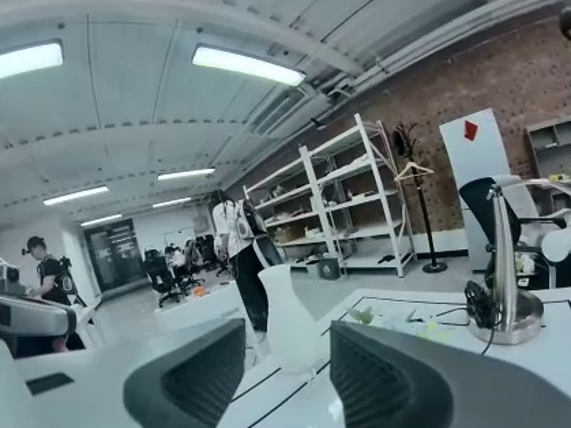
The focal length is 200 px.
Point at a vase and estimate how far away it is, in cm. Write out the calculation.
Position in the image: (295, 345)
Edges: (267, 322), (311, 317)
Size in pixels = sqrt((311 - 267)^2 + (322 - 317)^2) = 44 px
Real size: about 8.1 cm
Depth = focal length * real size / size in pixels = 200 * 8.1 / 44 = 36.8 cm
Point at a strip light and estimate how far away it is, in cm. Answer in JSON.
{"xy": [207, 56], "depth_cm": 133.1}
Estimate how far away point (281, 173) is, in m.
3.479
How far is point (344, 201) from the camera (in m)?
3.256
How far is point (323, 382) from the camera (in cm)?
30.2
